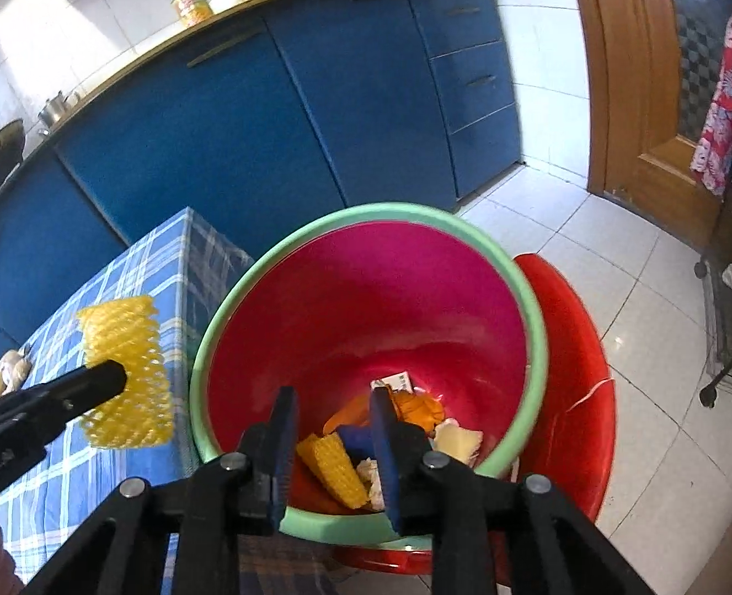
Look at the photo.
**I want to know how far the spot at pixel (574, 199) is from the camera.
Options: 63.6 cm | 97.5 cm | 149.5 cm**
97.5 cm

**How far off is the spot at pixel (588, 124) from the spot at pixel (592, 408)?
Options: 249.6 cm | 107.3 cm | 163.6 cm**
107.3 cm

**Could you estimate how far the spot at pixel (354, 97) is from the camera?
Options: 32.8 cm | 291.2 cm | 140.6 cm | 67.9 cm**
67.9 cm

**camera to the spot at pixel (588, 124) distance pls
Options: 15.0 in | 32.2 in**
32.2 in

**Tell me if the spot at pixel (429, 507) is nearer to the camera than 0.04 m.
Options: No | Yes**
No

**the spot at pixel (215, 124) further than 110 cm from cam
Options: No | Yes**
No

